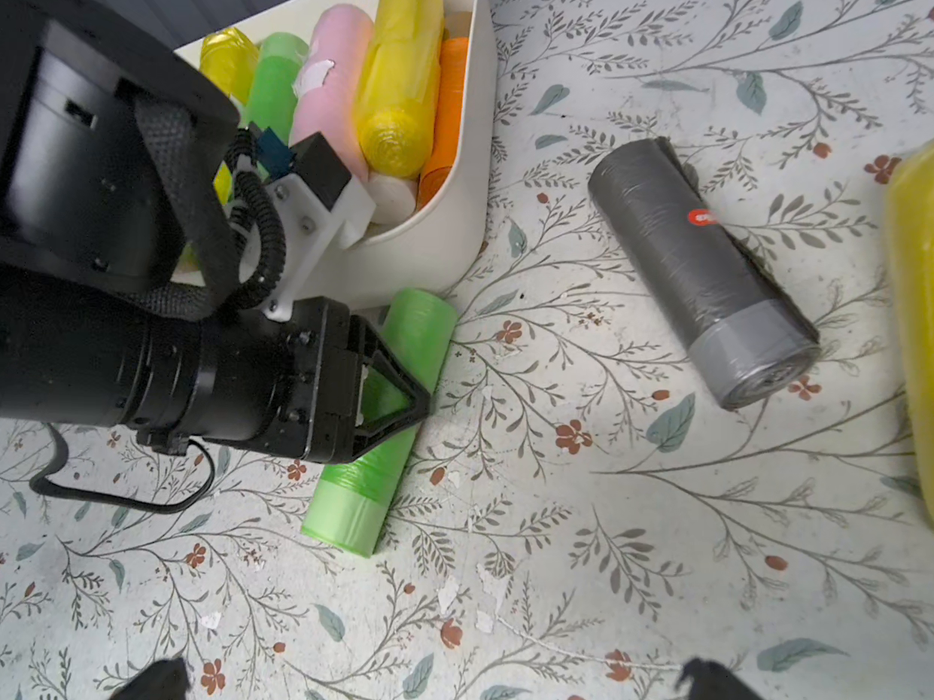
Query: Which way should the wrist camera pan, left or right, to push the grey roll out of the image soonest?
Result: Left.
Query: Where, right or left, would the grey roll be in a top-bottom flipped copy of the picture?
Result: Right.
